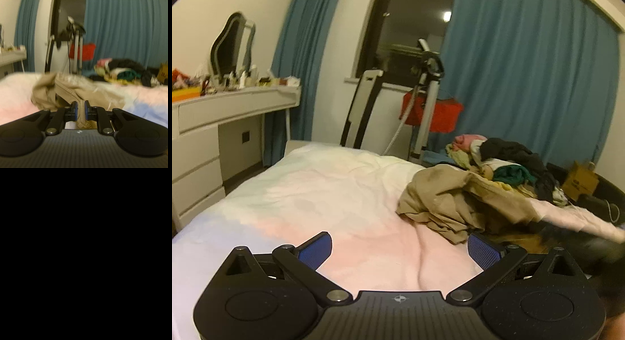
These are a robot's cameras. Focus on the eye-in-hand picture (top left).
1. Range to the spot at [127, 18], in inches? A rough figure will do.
41
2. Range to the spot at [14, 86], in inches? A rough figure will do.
13
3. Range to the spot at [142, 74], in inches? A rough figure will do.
35
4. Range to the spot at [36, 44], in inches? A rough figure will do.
72
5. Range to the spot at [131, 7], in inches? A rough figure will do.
37
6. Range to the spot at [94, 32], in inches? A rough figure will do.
50
